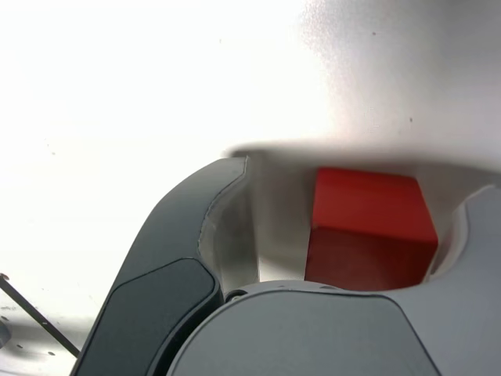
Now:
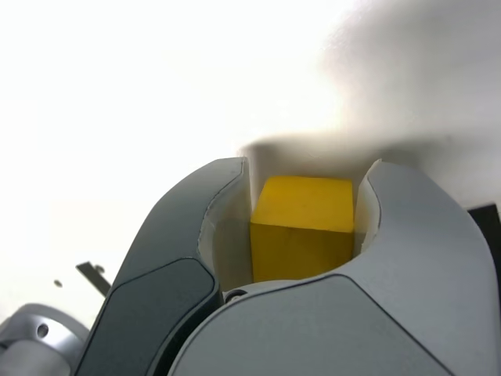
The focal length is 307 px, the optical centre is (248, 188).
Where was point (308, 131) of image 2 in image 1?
hidden
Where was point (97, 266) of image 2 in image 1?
[2, 274]
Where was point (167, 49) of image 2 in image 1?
[56, 151]
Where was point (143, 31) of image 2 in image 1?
[36, 134]
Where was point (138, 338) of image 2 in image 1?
on the gripper
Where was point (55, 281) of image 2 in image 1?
out of view
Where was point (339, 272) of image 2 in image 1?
on the gripper
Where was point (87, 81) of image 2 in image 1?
out of view
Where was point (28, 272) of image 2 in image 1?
out of view
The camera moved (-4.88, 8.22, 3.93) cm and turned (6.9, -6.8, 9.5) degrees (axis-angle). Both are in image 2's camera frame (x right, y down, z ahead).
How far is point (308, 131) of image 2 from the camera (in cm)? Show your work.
Match in image 1: hidden, so can't triangulate
Depth by eye ≈ 14.6 cm
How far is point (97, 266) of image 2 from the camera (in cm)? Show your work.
Match in image 1: (2, 274)
Lens distortion: small
With the camera's turn undone = (2, 274) rotated by (-6.9, 6.8, -9.5) degrees = (66, 342)
Parallax in y = 342 - 266 = 76 px
Pixels from centre = 342 - 188 = 154 px
Depth = (focal length * move down - pixels from centre * move ahead) / parallax = (307 * 8.22 - 154 * 3.93) / 76 = (2523.54 - 605.22) / 76 = 1918.32 / 76 = 25.2 cm
